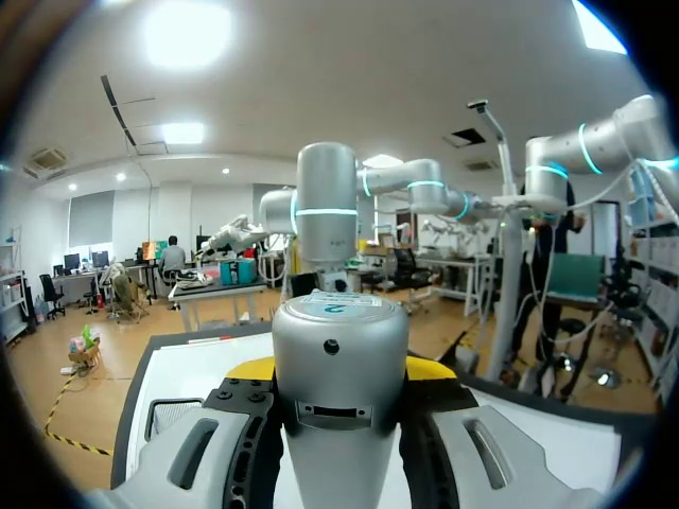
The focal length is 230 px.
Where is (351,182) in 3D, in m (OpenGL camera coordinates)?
(0.010, 0.124, -0.334)

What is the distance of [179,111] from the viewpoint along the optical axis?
1646mm

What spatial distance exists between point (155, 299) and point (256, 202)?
3.15 m

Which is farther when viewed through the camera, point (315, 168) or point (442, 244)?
point (442, 244)

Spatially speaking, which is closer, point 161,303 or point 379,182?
point 379,182

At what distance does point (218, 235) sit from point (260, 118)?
6.206 ft

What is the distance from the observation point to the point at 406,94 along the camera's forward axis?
1892mm

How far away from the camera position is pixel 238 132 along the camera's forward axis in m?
2.58

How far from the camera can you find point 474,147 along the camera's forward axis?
292.3cm

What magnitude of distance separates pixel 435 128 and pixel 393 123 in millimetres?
618

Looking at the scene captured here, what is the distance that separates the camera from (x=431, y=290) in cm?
382.9

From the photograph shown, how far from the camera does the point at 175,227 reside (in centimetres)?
360.8

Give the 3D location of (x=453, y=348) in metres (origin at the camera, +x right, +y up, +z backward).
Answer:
(0.591, -0.468, -1.061)

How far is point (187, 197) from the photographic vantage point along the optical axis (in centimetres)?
371.1

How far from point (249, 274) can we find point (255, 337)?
99.7 centimetres

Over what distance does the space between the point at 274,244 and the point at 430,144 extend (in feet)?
11.59

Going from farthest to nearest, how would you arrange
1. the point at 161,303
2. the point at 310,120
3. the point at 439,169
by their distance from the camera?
1. the point at 161,303
2. the point at 310,120
3. the point at 439,169

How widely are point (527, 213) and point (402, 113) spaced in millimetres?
2323

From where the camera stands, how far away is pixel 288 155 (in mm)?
3672

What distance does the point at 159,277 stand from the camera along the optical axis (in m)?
3.38

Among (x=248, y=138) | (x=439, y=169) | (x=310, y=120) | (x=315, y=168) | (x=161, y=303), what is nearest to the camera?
(x=315, y=168)

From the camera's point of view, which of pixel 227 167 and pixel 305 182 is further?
pixel 227 167

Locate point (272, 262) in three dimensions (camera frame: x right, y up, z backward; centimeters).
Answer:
(-151.9, 0.3, -452.0)
